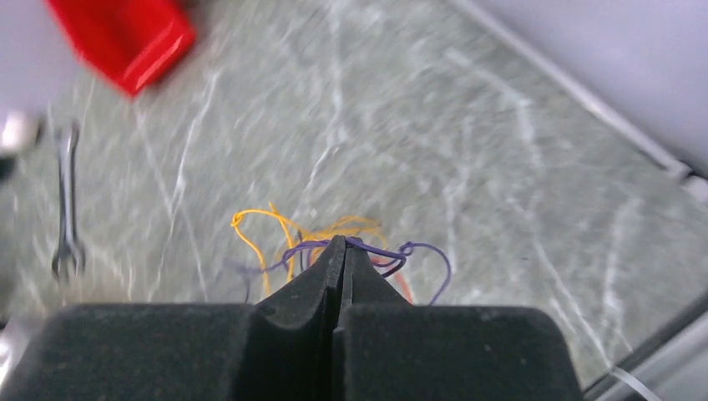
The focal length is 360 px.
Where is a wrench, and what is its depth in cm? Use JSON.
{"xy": [69, 255], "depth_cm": 47.7}
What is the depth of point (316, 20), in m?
0.432
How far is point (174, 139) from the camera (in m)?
0.463
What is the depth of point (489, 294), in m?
0.330
